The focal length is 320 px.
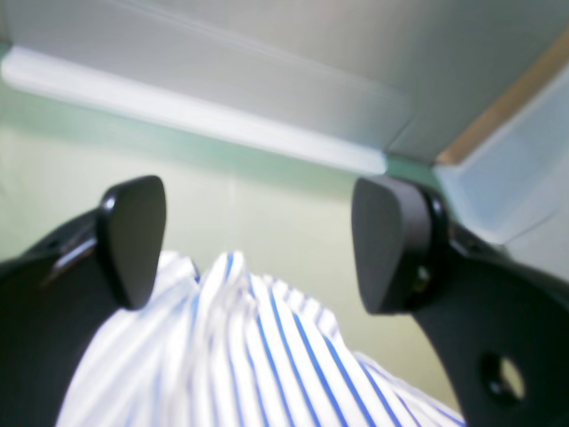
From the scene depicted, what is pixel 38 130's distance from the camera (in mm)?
341

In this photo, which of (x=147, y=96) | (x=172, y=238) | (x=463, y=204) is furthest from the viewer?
(x=463, y=204)

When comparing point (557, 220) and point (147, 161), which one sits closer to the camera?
point (147, 161)

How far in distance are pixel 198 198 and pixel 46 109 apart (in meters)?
0.212

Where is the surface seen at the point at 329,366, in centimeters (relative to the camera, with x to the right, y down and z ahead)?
(4.0, 13.6, 28.8)

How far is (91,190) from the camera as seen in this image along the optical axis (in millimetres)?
322

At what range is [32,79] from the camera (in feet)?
1.234

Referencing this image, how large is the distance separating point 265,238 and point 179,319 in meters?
0.135

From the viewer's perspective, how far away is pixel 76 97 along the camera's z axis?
0.388m

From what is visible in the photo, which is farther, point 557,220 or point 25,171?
point 557,220

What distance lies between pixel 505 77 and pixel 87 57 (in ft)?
1.808

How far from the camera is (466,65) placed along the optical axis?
1.429 ft

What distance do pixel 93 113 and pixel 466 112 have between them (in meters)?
0.517

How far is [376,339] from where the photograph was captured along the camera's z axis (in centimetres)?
34.4

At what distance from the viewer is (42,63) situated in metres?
0.385

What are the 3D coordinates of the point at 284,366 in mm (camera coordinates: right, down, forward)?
(-1, 132, 278)

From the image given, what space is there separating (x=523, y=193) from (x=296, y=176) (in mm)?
348

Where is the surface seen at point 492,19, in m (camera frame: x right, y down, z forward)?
(0.243, -0.226, 0.393)

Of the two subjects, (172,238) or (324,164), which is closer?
(172,238)

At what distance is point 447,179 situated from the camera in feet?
1.904

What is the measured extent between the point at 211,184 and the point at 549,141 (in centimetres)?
48.3

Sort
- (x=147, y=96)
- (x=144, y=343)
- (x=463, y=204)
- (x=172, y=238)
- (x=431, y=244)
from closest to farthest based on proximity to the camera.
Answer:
(x=431, y=244) < (x=144, y=343) < (x=172, y=238) < (x=147, y=96) < (x=463, y=204)

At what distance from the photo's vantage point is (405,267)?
7.9 cm
